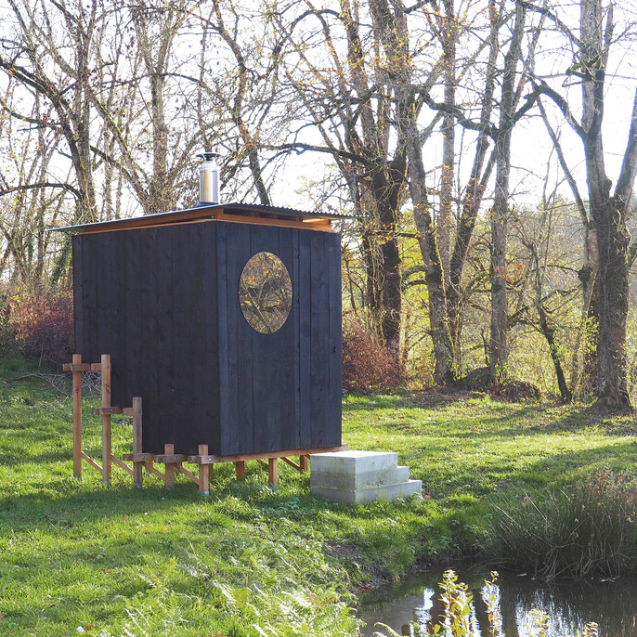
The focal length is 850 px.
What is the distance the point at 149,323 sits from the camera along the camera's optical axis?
827 cm

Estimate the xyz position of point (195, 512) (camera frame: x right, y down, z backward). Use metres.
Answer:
(-1.06, 1.67, -7.33)

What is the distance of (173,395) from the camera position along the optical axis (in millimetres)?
8093

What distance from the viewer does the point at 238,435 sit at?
26.0 feet

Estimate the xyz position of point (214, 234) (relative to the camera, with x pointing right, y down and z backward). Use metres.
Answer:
(-0.95, -0.76, -7.71)

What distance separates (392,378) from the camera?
1763cm

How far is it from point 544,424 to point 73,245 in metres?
8.34

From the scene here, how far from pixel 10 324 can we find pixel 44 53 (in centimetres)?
586

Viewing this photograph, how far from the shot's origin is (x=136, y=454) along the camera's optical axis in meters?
8.12

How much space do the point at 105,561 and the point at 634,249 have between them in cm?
1342

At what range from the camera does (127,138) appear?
17460 millimetres

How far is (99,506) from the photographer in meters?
7.46

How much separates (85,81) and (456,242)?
8.58m

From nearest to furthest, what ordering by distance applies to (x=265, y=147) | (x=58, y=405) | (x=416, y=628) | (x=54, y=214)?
1. (x=416, y=628)
2. (x=58, y=405)
3. (x=265, y=147)
4. (x=54, y=214)

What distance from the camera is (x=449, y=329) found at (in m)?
18.4

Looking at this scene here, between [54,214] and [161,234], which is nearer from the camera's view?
[161,234]

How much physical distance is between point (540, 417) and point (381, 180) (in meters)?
6.86

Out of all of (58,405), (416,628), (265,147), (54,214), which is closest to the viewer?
(416,628)

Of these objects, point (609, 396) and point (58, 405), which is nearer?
point (58, 405)

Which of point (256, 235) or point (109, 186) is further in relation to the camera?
point (109, 186)

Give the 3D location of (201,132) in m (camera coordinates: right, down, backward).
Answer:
(-2.14, -3.42, -15.62)

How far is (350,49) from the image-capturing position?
1706 centimetres

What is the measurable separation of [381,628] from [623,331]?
11146mm
